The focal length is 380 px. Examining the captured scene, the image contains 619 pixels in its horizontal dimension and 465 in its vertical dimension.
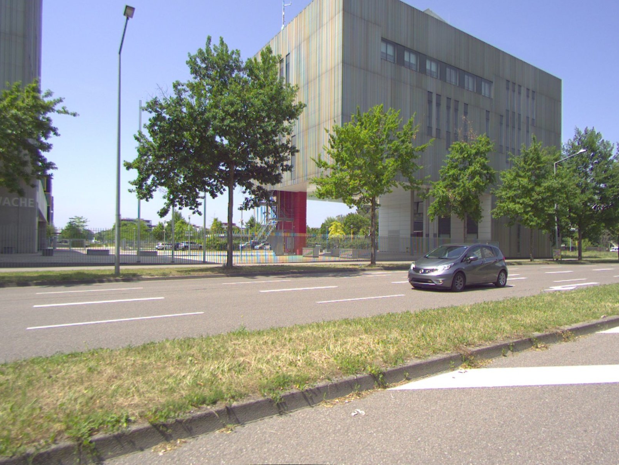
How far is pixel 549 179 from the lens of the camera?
3379 centimetres

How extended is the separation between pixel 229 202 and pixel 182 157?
329cm

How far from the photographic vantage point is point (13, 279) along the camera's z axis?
13.3 meters

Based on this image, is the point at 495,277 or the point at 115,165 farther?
the point at 115,165

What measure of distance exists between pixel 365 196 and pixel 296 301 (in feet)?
60.3

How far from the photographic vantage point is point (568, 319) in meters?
6.50

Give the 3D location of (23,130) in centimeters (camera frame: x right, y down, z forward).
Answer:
(-1180, -404, 1521)

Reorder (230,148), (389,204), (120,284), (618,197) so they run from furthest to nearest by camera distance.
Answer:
(389,204), (618,197), (230,148), (120,284)

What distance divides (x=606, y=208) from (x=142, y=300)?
47.0 metres

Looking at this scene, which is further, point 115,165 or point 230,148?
point 230,148

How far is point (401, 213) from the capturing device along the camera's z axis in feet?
181

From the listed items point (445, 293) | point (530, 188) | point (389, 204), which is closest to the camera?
point (445, 293)

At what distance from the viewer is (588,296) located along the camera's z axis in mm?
8706

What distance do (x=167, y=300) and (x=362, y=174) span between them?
50.9 feet

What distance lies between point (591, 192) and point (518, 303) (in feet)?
131

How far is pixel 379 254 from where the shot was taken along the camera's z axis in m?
34.9

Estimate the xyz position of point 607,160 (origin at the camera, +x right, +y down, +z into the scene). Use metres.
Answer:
(30.25, -7.01, 40.23)

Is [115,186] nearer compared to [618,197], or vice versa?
[115,186]

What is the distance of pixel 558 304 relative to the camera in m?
7.72

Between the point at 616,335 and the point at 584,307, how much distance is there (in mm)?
1431

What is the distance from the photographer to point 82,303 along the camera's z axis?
27.3 ft

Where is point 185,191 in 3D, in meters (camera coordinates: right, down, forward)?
(-7.14, -2.26, 21.61)

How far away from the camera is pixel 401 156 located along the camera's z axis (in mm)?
26744
